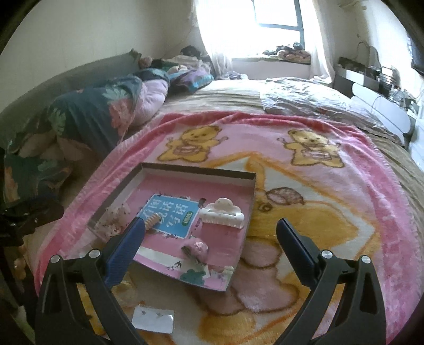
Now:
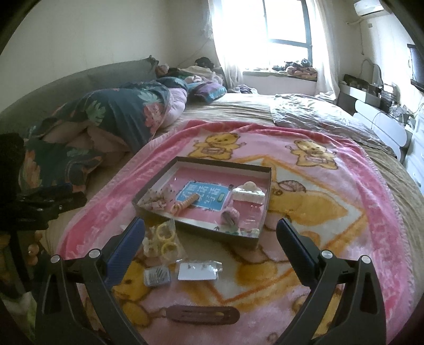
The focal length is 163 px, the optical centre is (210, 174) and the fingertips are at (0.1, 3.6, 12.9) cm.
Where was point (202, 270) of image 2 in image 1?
[157, 319]
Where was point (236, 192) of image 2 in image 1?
[204, 214]
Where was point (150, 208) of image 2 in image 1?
[103, 236]
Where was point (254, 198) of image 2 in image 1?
[229, 221]
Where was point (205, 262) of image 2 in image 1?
[161, 310]
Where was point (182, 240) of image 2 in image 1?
[135, 279]
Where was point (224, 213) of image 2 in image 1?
[184, 248]
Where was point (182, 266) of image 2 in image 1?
[137, 310]
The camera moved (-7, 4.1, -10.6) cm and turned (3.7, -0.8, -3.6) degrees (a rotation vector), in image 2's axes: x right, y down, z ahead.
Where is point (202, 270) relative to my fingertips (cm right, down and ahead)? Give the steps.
Same point in image 1: (157, 319)
Lens distortion: too large to triangulate
Estimated depth ≈ 23.9 cm
Right of the camera ≈ -1.4 cm
Down from the camera ≈ 16.0 cm
Offset = (right, down, depth) - fingertips = (-1.4, 16.0, 23.9) - (0.1, 3.6, 12.9) = (-1.5, 12.4, 11.0) cm
If I closed now, would that point be between the fingertips? no
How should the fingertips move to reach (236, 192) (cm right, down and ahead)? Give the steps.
Same point in image 1: (204, 214)
Lens distortion: small
With the camera's turn undone = (204, 214) rotated by (-3.7, 0.8, 3.6) degrees = (203, 225)
Disparity in x = 203 - 236 = -33 px
Pixels from centre = 203 - 210 = -7 px
Depth = (focal length × move right - pixels from centre × move ahead) / disparity = (163 × (-7) - (-7) × (-10.6)) / (-33) = (-1141 - 74.2) / (-33) = -1215.2 / (-33) = 36.8 cm
Right of the camera ≈ 5.9 cm
Down from the camera ≈ 4.2 cm
Offset = (right, down, depth) - fingertips = (5.9, 4.2, 36.8) - (0.1, 3.6, 12.9) = (5.8, 0.6, 23.9) cm
If I closed now, would that point be between the fingertips? no
